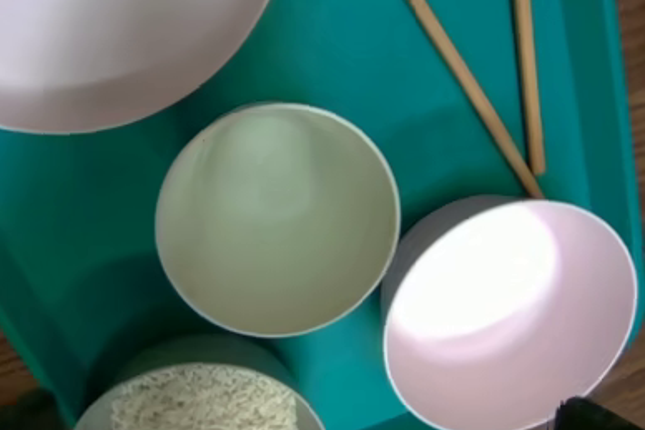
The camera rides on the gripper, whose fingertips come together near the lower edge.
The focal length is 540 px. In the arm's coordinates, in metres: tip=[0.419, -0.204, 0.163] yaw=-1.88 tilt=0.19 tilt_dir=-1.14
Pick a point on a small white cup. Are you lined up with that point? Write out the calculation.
Small white cup: pixel (275, 218)
Going straight down, the gripper lands at: (259, 187)
Offset right in the image ≈ 0.007 m
Offset up in the image ≈ -0.015 m
Image right, in the arm's axes = (cos(yaw), sin(yaw)) = (cos(-1.88), sin(-1.88)) = (-0.304, -0.953)
Image up, in the arm's axes = (-sin(yaw), cos(yaw)) = (0.953, -0.304)
Move = offset right × image right + offset up × image up = 0.007 × (-0.304, -0.953) + (-0.015) × (0.953, -0.304) = (-0.016, -0.002) m
Goal = tip + move = (0.419, -0.204) + (-0.016, -0.002) = (0.403, -0.206) m
Distance to move = √((-0.016)² + (-0.002)²) = 0.016 m
Lined up (within 0.02 m)? 0.016 < 0.02, so yes
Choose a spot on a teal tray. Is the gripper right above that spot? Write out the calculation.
Teal tray: pixel (326, 62)
Going straight down, the gripper lands at: (259, 187)
Offset right in the image ≈ 0.030 m
Offset up in the image ≈ 0.055 m
Image right, in the arm's axes = (cos(yaw), sin(yaw)) = (cos(-1.88), sin(-1.88)) = (-0.304, -0.953)
Image up, in the arm's axes = (-sin(yaw), cos(yaw)) = (0.953, -0.304)
Move = offset right × image right + offset up × image up = 0.030 × (-0.304, -0.953) + 0.055 × (0.953, -0.304) = (0.043, -0.045) m
Goal = tip + move = (0.419, -0.204) + (0.043, -0.045) = (0.462, -0.249) m
Distance to move = √(0.043² + (-0.045)²) = 0.062 m
Lined up (within 0.02 m)? 0.062 ≥ 0.02, so no
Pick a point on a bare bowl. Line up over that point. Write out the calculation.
Bare bowl: pixel (507, 317)
Going straight down, the gripper lands at: (259, 187)
Offset right in the image ≈ 0.133 m
Offset up in the image ≈ -0.076 m
Image right, in the arm's axes = (cos(yaw), sin(yaw)) = (cos(-1.88), sin(-1.88)) = (-0.304, -0.953)
Image up, in the arm's axes = (-sin(yaw), cos(yaw)) = (0.953, -0.304)
Move = offset right × image right + offset up × image up = 0.133 × (-0.304, -0.953) + (-0.076) × (0.953, -0.304) = (-0.113, -0.104) m
Goal = tip + move = (0.419, -0.204) + (-0.113, -0.104) = (0.306, -0.308) m
Distance to move = √((-0.113)² + (-0.104)²) = 0.154 m
Lined up before moving (within 0.02 m)? 0.154 ≥ 0.02, so no
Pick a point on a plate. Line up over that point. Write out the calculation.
Plate: pixel (44, 10)
Going straight down, the gripper lands at: (259, 187)
Offset right in the image ≈ -0.083 m
Offset up in the image ≈ 0.073 m
Image right, in the arm's axes = (cos(yaw), sin(yaw)) = (cos(-1.88), sin(-1.88)) = (-0.304, -0.953)
Image up, in the arm's axes = (-sin(yaw), cos(yaw)) = (0.953, -0.304)
Move = offset right × image right + offset up × image up = -0.083 × (-0.304, -0.953) + 0.073 × (0.953, -0.304) = (0.095, 0.057) m
Goal = tip + move = (0.419, -0.204) + (0.095, 0.057) = (0.514, -0.147) m
Distance to move = √(0.095² + 0.057²) = 0.111 m
Lined up before moving (within 0.02 m)? 0.111 ≥ 0.02, so no
